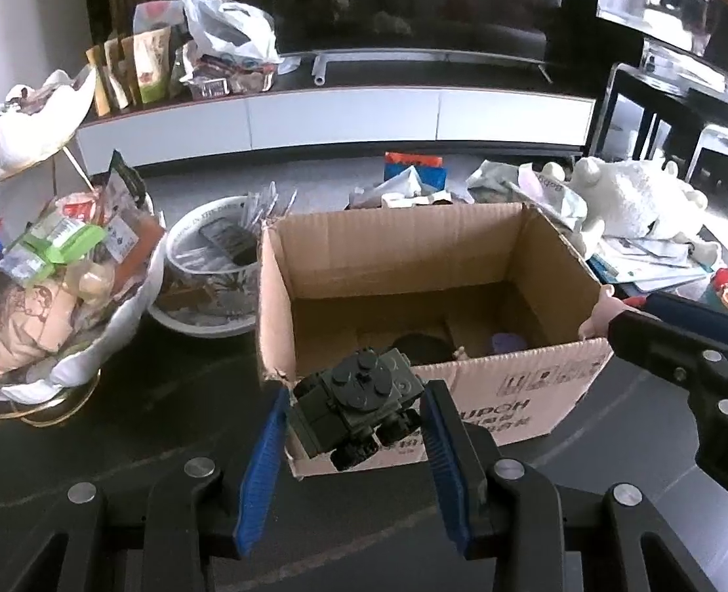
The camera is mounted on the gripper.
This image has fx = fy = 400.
<question>By how much does the camera's distance to the point at (193, 127) exceed its distance to the tiered white stand @ (114, 343)? No need to be exact.</question>
<answer>About 90cm.</answer>
<question>closest to cam between the green brick truck @ (355, 405) and the open cardboard box @ (509, 409)?</question>
<answer>The green brick truck.</answer>
<question>Need to know the nearer one: the point at (640, 409) or the plush @ (601, 313).</question>
<answer>The plush @ (601, 313).</answer>
<question>Which is farther out, the point at (681, 205) or the point at (199, 101)?</question>
<answer>The point at (199, 101).</answer>
<question>Between the point at (283, 206) and the point at (246, 8), how much farther out is the latter? No need to be exact.</question>
<answer>About 64cm.</answer>
<question>need distance the plush @ (601, 313) to the point at (681, 205)
No need to be exact.</question>
<answer>About 51cm.</answer>
